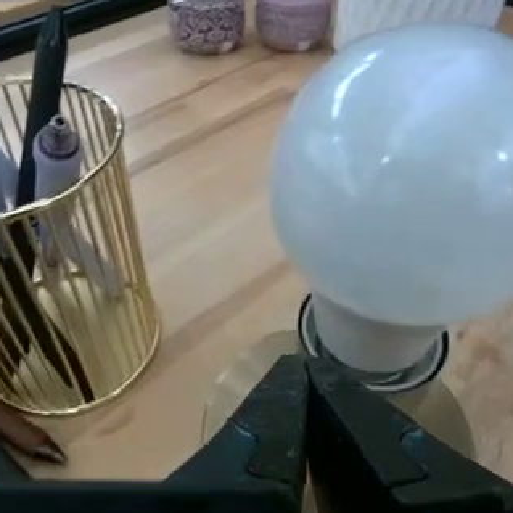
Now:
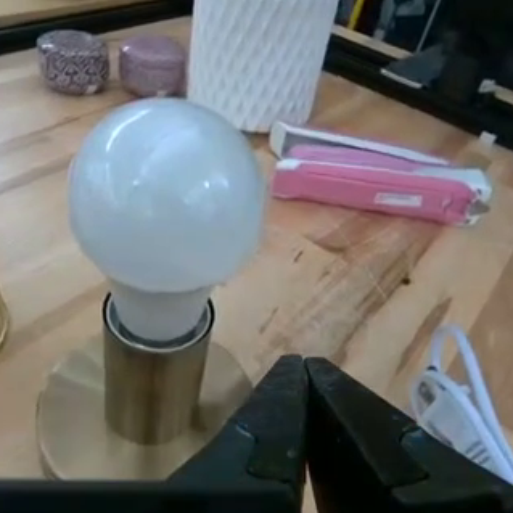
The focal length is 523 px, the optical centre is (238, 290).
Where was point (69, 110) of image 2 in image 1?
[204, 72]
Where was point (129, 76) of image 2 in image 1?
[267, 28]
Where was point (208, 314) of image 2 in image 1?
[438, 348]
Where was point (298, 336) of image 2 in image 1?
[507, 345]
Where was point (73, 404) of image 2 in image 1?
hidden
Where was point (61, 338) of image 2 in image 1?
[220, 345]
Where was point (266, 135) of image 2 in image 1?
hidden
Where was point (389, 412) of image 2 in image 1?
on the gripper
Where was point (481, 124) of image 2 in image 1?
out of view
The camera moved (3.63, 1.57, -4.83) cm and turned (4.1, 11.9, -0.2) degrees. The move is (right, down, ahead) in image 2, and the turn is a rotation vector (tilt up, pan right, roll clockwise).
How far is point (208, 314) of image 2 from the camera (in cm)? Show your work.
Match in image 1: (438, 348)
Lens distortion: small
Corrected for the turn = (438, 348) rotated by (-4.1, -11.9, 0.2) degrees = (322, 383)
Shift in x = 322 - 208 = 114 px
Pixels from centre = 322 - 238 = 84 px
Depth = (focal length × move right - pixels from centre × move ahead) / shift = (523 × 3.63 - 84 × (-4.83)) / 114 = (1898.49 - (-405.72)) / 114 = 2304.21 / 114 = 20.2 cm
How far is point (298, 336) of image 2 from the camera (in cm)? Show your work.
Match in image 1: (507, 345)
Lens distortion: small
Corrected for the turn = (507, 345) rotated by (-4.1, -11.9, 0.2) degrees = (383, 378)
Shift in x = 383 - 298 = 85 px
Pixels from centre = 383 - 238 = 145 px
Depth = (focal length × move right - pixels from centre × move ahead) / shift = (523 × 3.63 - 145 × (-4.83)) / 85 = (1898.49 - (-700.35)) / 85 = 2598.84 / 85 = 30.6 cm
